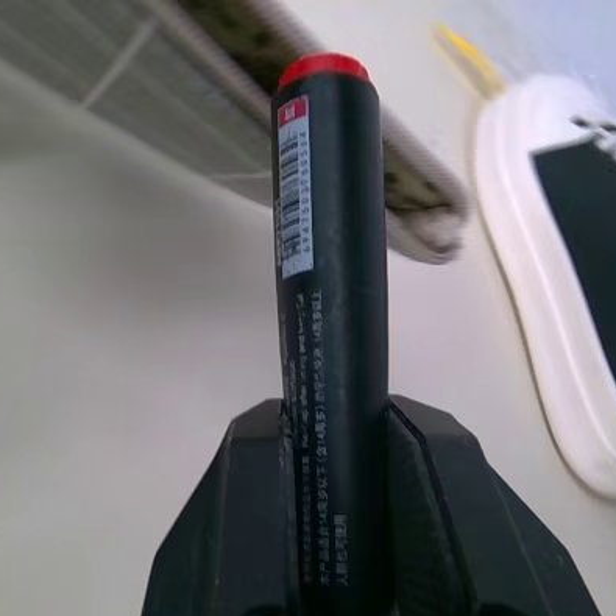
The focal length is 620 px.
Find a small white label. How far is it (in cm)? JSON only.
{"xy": [293, 206], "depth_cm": 8.9}
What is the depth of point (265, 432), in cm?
7.9
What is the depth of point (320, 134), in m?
0.088
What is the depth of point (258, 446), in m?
0.074
